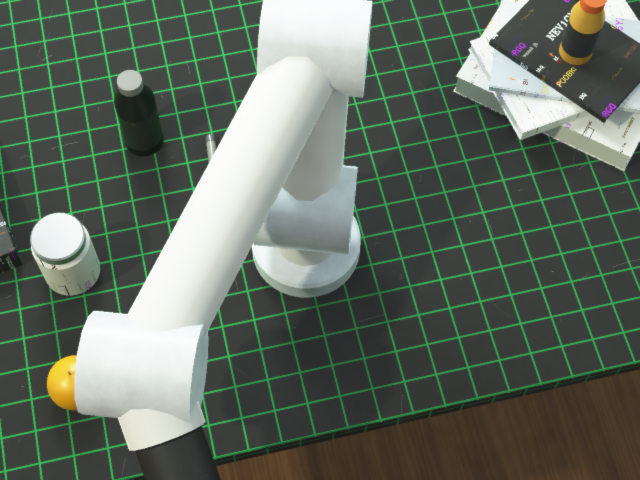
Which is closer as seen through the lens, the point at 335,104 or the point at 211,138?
the point at 335,104

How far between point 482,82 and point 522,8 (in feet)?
0.368

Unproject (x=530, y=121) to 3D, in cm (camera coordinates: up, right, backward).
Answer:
(15.0, 26.7, -143.9)

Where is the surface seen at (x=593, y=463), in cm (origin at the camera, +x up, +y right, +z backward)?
(-42.1, 51.5, -213.5)

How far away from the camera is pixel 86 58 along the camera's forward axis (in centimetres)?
154.4

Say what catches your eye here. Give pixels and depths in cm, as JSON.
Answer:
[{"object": "jar", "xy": [65, 253], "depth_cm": 130.1}]

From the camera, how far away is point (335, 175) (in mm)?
1262

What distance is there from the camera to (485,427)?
216.5 centimetres

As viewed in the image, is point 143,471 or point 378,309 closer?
point 143,471

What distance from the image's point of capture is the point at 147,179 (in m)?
1.460

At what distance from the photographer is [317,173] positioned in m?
1.244

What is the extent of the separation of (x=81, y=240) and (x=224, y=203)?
26.8cm

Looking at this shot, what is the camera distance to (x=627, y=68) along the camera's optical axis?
57.17 inches

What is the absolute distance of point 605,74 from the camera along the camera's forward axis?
57.00 inches

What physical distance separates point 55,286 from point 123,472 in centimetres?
24.1

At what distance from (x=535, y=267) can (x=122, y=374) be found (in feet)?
1.888

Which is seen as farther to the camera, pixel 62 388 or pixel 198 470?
pixel 62 388

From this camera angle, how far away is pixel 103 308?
1.379 meters
